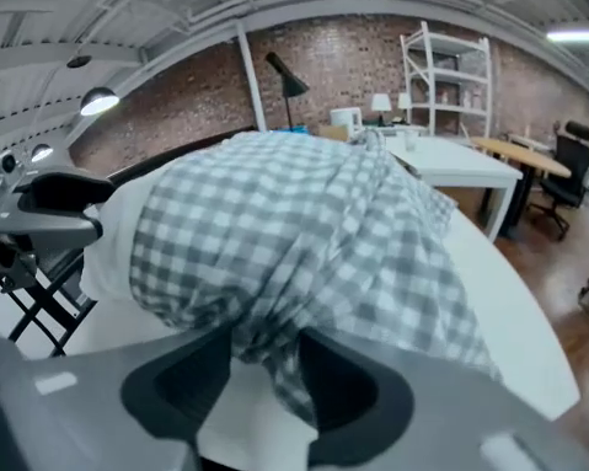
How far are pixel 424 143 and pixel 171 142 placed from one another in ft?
12.216

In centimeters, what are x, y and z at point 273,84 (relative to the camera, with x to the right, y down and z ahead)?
(-22.9, -217.5, 224.1)

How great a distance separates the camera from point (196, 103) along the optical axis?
240.0 cm

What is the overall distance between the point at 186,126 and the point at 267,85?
1.548 m

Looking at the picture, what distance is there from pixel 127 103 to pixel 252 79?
2.681 metres

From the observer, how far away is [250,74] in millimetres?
2057

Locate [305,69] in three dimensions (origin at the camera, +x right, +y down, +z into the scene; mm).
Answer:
(232, -2294, 2105)

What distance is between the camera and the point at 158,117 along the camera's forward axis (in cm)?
249.4

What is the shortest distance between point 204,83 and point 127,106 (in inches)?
73.01

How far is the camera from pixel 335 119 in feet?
3.751

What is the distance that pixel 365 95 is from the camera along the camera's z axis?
7.339ft

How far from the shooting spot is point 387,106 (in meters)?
1.688

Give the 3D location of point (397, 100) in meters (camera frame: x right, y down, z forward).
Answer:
(1.531, -1.909, 2.208)

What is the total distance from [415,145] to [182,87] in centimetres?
341.0

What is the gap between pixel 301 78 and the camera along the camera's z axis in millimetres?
2177

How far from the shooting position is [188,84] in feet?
7.244

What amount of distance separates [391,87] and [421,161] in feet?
7.953

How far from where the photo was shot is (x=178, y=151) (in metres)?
1.049
